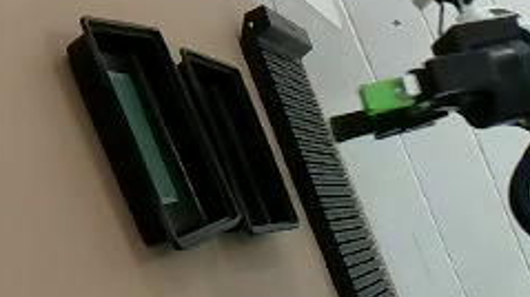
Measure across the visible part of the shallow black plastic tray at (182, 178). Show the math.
True size ~ 19.1 cm
Opposite edges: (101, 21), (198, 242)
Size in the image = sqrt((198 - 101)**2 + (242 - 21)**2) = 241 px
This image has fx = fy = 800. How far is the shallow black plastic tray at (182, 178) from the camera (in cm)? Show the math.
Distance from the camera = focal length * true size / size in the image = 800 * 19.1 / 241 = 63.4 cm
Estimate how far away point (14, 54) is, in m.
0.50
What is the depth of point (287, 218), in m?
0.82
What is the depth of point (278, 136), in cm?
97.7
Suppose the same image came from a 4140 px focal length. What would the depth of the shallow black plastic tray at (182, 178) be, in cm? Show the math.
Distance from the camera = focal length * true size / size in the image = 4140 * 19.1 / 241 = 328.1 cm
